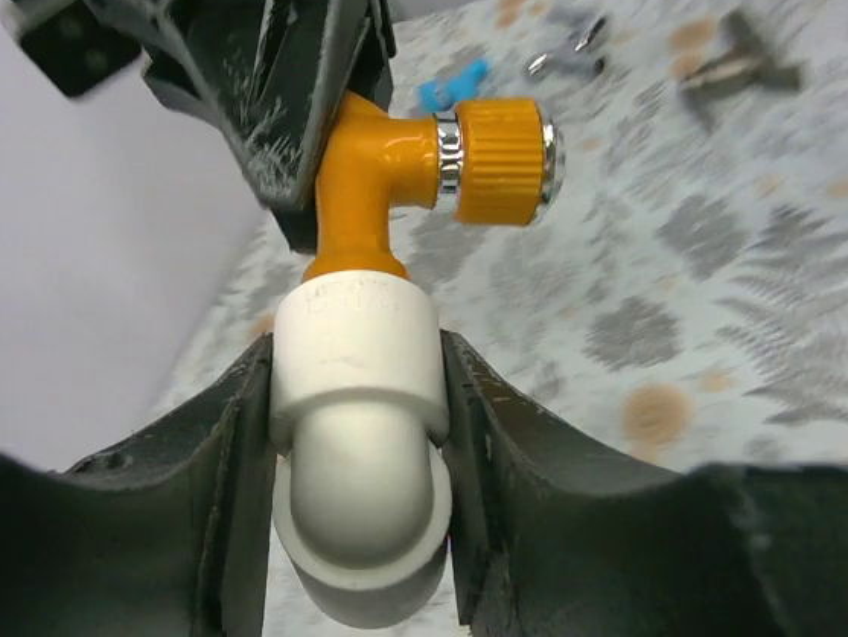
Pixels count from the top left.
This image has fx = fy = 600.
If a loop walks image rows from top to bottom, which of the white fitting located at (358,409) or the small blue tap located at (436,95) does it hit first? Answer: the small blue tap
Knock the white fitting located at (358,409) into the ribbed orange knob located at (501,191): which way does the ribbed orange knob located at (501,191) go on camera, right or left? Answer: right
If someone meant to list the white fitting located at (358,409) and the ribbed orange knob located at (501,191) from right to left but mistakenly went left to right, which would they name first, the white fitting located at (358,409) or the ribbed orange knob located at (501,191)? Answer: the white fitting
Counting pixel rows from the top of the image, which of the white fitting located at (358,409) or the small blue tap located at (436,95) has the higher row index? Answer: the white fitting
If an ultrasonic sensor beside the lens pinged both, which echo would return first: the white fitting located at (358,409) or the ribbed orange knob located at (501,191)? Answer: the white fitting
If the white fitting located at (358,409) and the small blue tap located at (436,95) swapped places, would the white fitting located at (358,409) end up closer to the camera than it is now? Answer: no
